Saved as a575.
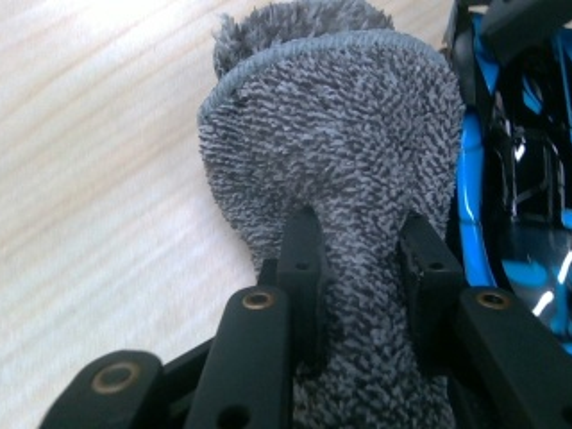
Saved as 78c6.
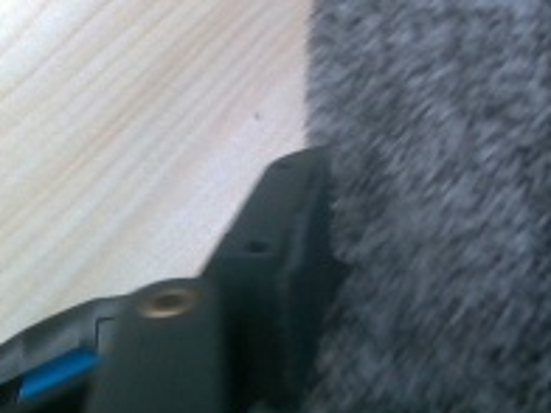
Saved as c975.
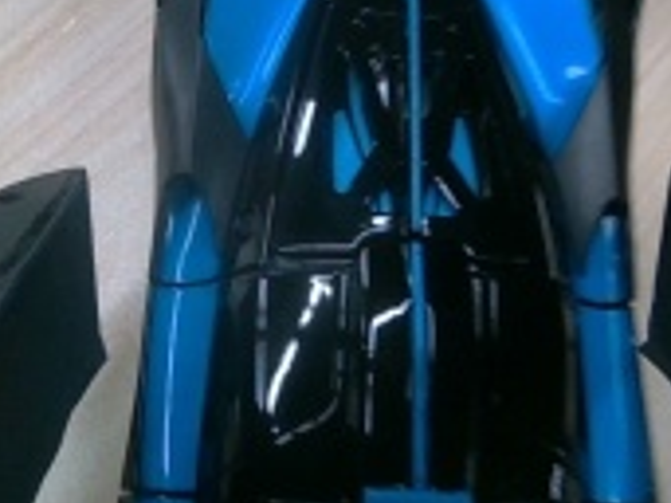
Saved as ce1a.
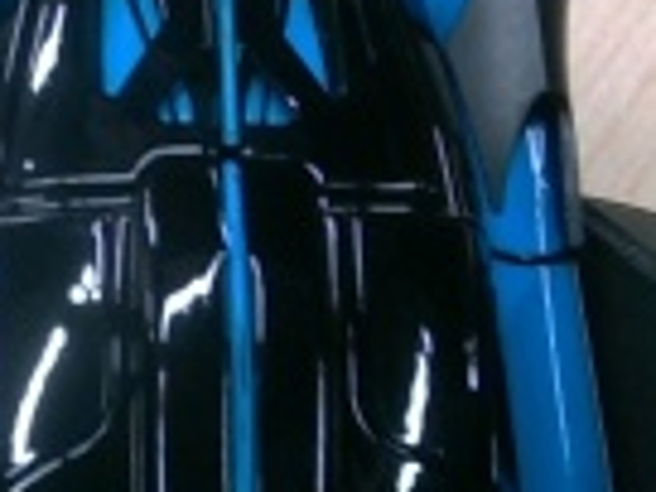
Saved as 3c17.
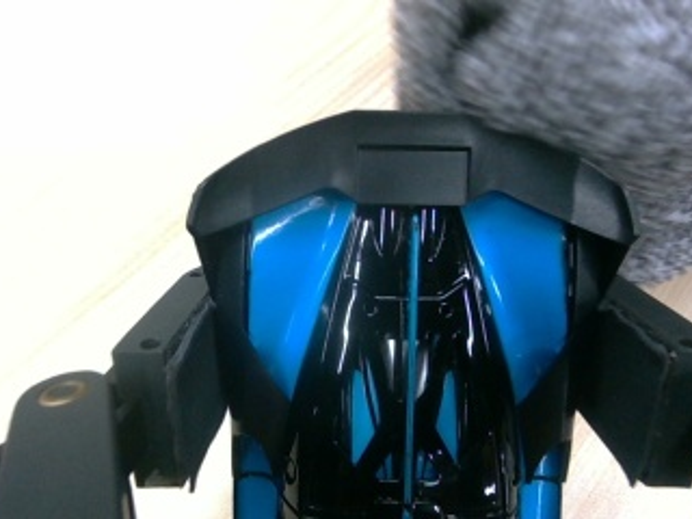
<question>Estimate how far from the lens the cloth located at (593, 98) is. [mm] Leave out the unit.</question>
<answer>69</answer>
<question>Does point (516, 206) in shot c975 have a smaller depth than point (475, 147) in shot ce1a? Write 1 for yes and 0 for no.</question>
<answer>0</answer>
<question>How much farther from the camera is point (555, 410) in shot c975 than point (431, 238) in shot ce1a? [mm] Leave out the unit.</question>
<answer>27</answer>
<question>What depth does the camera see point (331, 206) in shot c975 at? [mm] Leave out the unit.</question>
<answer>106</answer>
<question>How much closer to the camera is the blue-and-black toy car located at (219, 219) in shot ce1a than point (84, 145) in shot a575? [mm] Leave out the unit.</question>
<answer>65</answer>
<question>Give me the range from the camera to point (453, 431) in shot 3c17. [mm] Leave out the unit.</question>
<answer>74</answer>
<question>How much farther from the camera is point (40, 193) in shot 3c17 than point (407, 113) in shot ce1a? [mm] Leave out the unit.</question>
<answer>111</answer>
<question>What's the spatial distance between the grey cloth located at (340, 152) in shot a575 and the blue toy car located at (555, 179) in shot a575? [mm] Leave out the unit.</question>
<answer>74</answer>
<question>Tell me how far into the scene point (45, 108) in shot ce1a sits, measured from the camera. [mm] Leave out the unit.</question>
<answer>73</answer>
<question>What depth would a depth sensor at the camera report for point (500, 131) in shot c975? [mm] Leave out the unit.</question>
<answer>110</answer>
